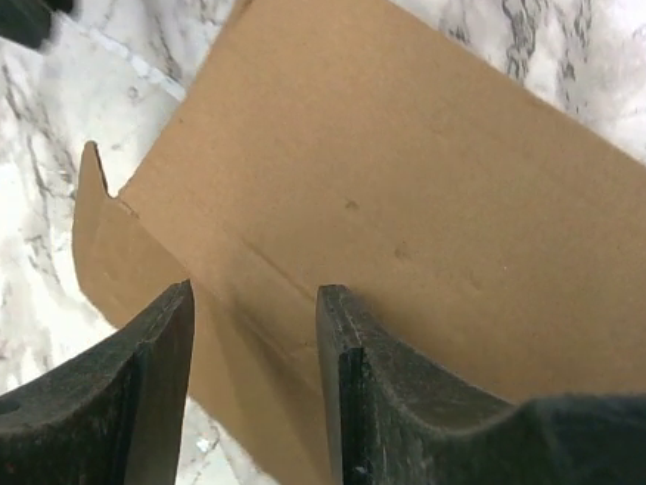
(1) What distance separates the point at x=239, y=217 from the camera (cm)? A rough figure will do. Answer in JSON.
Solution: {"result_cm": 16}
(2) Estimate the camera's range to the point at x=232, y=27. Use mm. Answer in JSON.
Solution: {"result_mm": 163}
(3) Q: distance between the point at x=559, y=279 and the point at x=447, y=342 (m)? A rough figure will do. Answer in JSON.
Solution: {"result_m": 0.03}
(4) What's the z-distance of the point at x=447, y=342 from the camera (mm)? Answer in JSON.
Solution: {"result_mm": 147}
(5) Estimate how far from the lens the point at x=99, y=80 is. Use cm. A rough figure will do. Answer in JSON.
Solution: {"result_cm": 26}
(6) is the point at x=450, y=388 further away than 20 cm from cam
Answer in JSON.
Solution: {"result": false}
